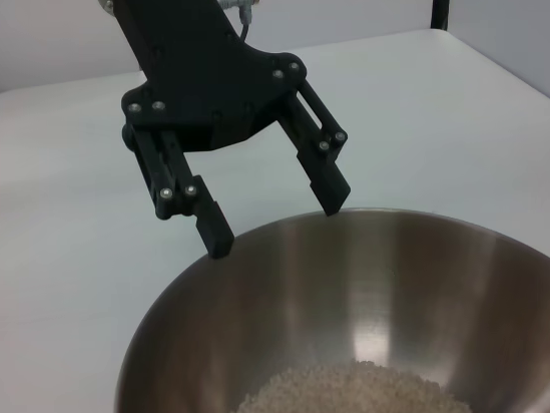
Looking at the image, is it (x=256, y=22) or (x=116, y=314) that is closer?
(x=116, y=314)

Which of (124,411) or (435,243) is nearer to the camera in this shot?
(124,411)

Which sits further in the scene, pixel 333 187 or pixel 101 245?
pixel 101 245

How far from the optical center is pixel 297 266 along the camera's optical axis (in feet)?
1.21

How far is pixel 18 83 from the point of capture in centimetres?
76.4

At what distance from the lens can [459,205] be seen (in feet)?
1.65

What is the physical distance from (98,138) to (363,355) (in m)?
0.40

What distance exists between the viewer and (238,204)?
52.4cm

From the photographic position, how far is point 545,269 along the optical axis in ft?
1.01

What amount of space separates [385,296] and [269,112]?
0.480ft

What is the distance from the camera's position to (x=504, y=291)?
1.084 ft

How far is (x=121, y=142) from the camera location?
24.78 inches

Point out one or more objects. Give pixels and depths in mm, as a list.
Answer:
- rice (352, 402): 339 mm
- bowl (451, 278): 353 mm

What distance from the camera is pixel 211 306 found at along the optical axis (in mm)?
339

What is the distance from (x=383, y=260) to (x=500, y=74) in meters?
0.44

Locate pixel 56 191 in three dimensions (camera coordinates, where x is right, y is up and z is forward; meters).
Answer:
(-0.199, 0.013, 0.558)

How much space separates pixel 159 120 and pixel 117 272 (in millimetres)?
228

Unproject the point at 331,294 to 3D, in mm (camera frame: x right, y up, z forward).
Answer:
(34, -54, 373)
